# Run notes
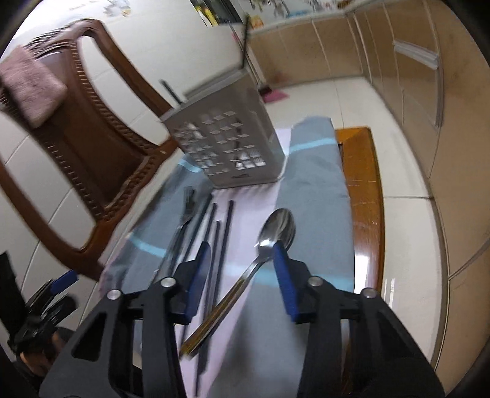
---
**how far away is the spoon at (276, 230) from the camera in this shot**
Maybe 20 cm.

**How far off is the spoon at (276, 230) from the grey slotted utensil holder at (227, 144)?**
~13 cm

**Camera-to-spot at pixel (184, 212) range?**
34 cm.

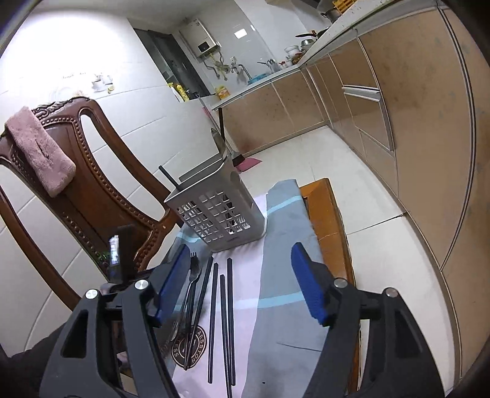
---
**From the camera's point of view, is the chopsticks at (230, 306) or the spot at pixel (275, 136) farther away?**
Probably the spot at pixel (275, 136).

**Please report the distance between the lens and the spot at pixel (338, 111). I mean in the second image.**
The camera is 112 cm from the spot at pixel (338, 111).

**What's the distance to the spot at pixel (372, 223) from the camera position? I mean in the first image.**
Looks like 17 cm.

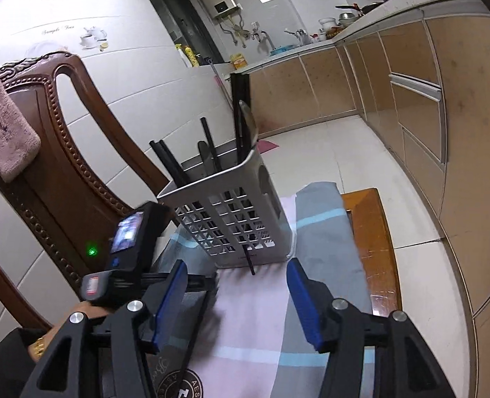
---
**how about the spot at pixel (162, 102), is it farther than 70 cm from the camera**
Yes

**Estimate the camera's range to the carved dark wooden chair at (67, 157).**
29 cm from the camera.

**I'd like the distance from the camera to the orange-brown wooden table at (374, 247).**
Somewhere near 24 cm.

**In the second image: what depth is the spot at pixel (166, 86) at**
139 cm or so.

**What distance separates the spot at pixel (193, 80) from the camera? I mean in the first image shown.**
Maybe 100 cm.

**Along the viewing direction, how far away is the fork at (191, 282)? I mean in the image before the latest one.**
It's 35 cm away.

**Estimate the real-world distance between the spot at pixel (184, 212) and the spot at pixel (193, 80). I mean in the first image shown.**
That's roughly 104 cm.

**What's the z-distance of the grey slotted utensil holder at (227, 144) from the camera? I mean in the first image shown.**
It's 26 cm away.

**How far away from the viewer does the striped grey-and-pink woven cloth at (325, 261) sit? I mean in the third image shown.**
25 cm, roughly.

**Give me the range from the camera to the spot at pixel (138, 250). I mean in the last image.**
Estimated at 18 cm.

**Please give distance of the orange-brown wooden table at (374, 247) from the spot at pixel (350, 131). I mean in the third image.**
Roughly 164 cm.

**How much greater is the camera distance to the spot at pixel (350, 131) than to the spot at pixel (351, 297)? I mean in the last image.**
Roughly 139 cm.

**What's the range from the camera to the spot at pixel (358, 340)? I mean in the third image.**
I'd say 5 cm.

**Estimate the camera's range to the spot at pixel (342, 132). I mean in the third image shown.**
Roughly 164 cm.

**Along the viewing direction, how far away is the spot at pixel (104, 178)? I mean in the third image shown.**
About 73 cm from the camera.

